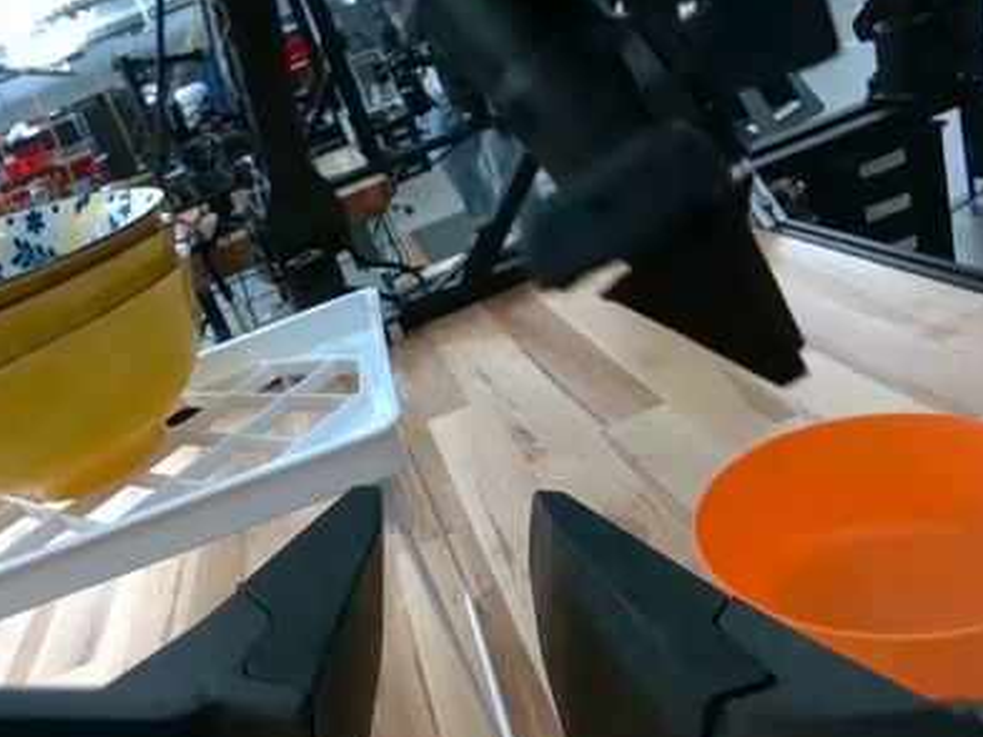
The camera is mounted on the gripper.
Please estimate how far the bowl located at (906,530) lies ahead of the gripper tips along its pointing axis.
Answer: Around 7.1 inches to go.
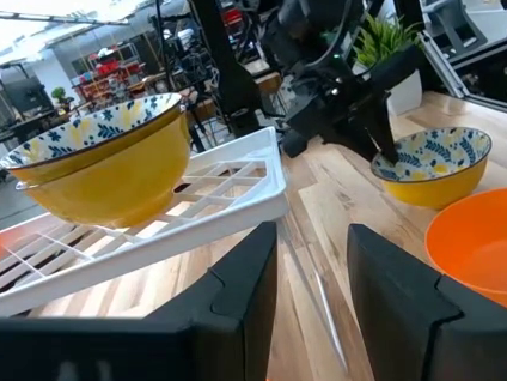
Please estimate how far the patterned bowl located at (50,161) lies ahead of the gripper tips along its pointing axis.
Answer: Around 4.5 inches to go.
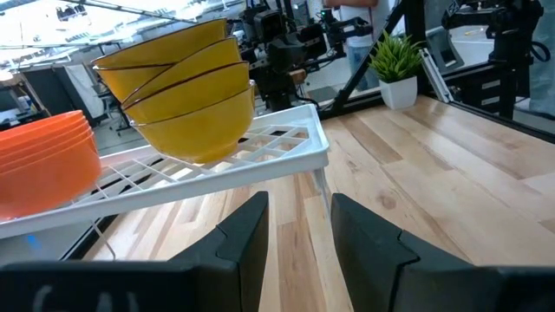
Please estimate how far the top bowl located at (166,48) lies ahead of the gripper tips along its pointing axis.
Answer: Around 4.8 inches to go.
